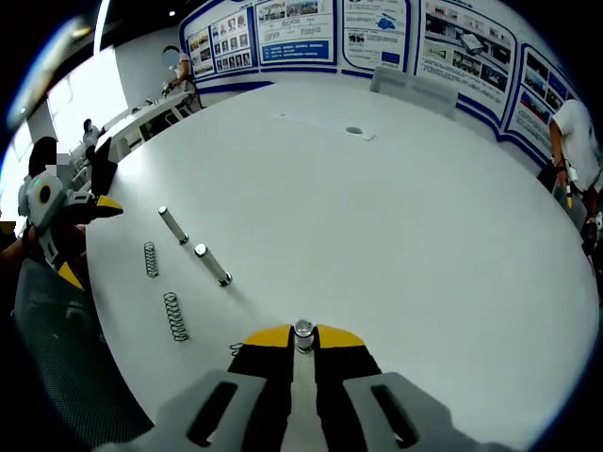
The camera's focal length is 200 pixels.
Relative to the camera, pixel x=364, y=84 sits at a depth of 1.595 meters.
The distance from the camera to pixel x=169, y=128 is 0.555 meters.
Of pixel x=212, y=87 and pixel x=301, y=198, the more distant from the viewpoint is pixel x=212, y=87.
The camera sees pixel x=347, y=339 at a depth of 0.087 meters.
The range from the camera to pixel x=369, y=117 is 0.475 meters.
A string stretched from pixel x=347, y=339 to pixel x=364, y=84 would measure 2.290 meters.
From the viewpoint of this photo, pixel x=361, y=215 is 0.241 meters away.
Measured in 3D, the distance from pixel x=212, y=87 to pixel x=301, y=198 is 4.018 meters.
